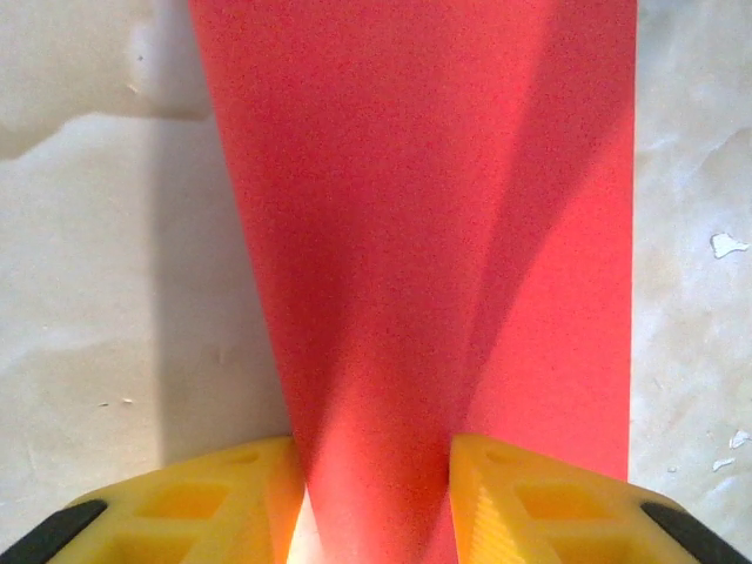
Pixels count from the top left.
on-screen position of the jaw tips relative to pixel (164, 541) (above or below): above
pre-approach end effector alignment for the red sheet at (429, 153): 1.0 centimetres to the right, then 5.6 centimetres up
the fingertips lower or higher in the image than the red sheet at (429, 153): lower
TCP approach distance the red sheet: 1.8 centimetres
